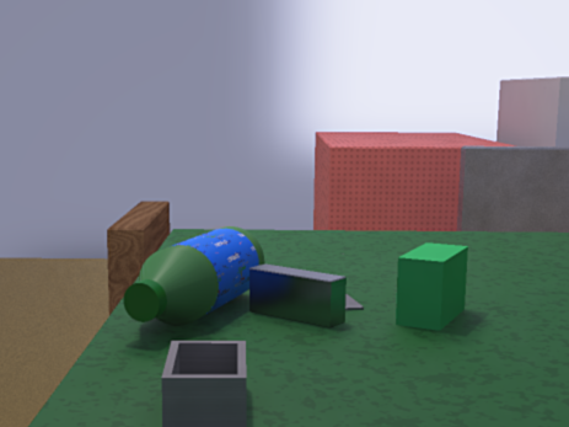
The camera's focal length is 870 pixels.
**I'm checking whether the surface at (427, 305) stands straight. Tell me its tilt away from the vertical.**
0 deg.

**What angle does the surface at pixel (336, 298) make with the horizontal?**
90 deg.

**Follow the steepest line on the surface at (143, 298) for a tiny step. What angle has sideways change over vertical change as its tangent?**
0 deg.

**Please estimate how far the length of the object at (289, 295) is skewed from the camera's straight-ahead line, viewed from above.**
54 deg.

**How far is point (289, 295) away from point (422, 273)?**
0.11 metres.

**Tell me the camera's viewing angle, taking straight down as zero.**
82 deg.

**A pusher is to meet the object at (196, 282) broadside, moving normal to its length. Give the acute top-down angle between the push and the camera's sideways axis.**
19 deg.

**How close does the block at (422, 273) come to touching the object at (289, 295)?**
0.04 metres.

